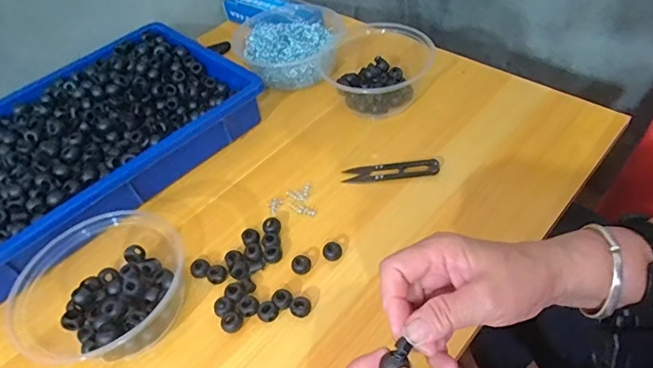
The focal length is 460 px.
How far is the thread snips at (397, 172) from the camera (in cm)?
49.0
